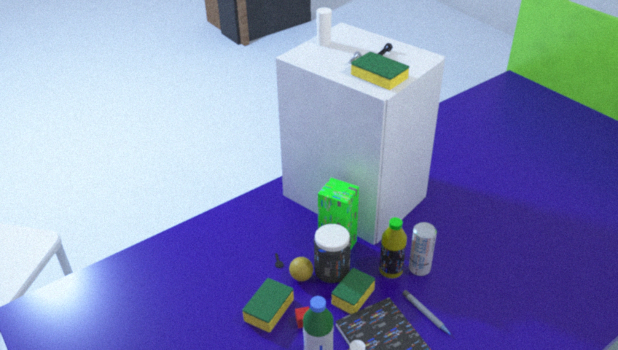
how far away is pixel (592,313) from the box at (339,206)
I need it in meters.
0.62
how far is pixel (555,292) from the sponge at (268,305) in real life
I need it in meters.
0.67
Give the depth of the sponge at (268,305) relative to the camera. I need it in meters.
1.32
camera to the box at (339,206) distance pls
I need it in meters.
1.38
the depth at pixel (301,133) in meters?
1.48
Give me the range from the camera to the bottle at (393,249). I need it in meters.
1.36
camera to the ball at (301,268) distance pls
I need it in meters.
1.39
